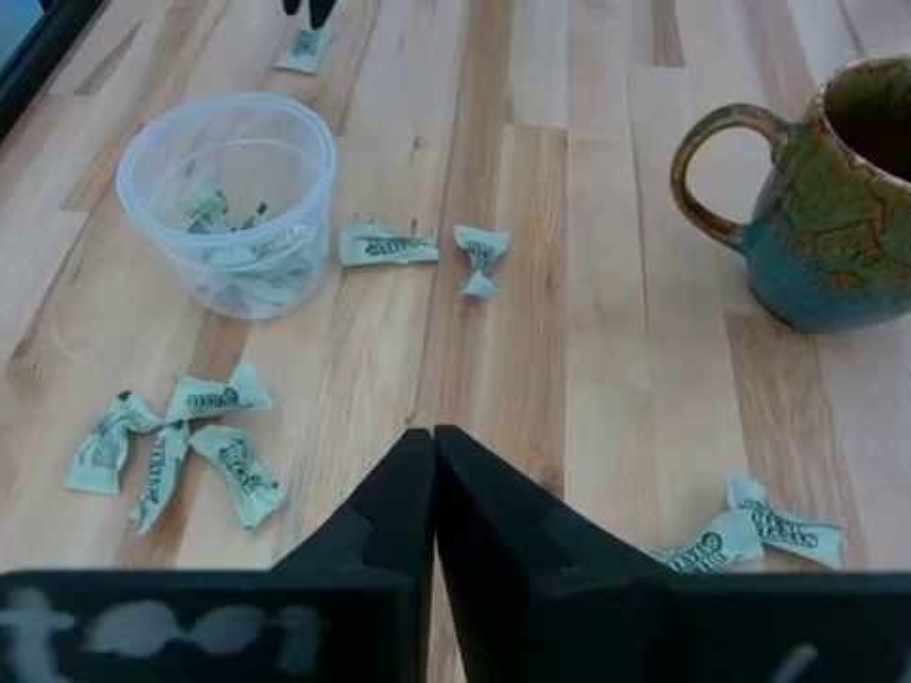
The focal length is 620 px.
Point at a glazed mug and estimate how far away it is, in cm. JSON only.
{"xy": [860, 239], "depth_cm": 26.1}
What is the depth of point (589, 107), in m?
0.436
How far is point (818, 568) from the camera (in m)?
0.268
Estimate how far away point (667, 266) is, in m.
0.360
